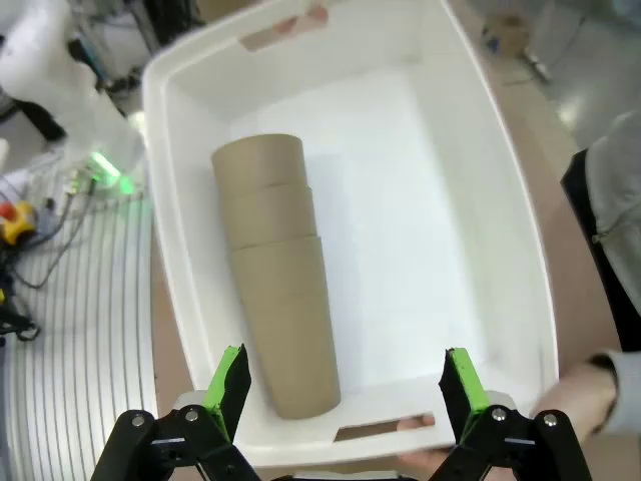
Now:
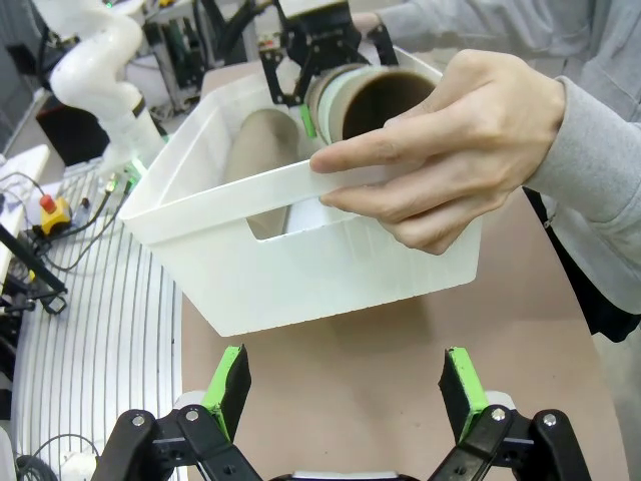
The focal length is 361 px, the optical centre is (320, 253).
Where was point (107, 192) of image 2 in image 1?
[70, 195]
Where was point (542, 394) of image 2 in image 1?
hidden
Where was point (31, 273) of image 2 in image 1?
[1, 294]
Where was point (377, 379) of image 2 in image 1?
[391, 454]
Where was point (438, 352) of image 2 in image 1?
hidden
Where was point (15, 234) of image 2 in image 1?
out of view
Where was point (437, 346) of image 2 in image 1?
hidden
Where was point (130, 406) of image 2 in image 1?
hidden
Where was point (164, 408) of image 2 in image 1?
hidden
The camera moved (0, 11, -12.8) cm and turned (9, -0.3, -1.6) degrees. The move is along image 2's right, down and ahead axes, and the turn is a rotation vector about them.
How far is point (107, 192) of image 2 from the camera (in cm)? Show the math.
In image 1: (70, 195)
Lens distortion: too large to triangulate
Depth by eye ≈ 76.5 cm
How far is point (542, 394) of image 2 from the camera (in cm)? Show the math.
In image 1: hidden, so can't triangulate
Depth by eye ≈ 39.1 cm
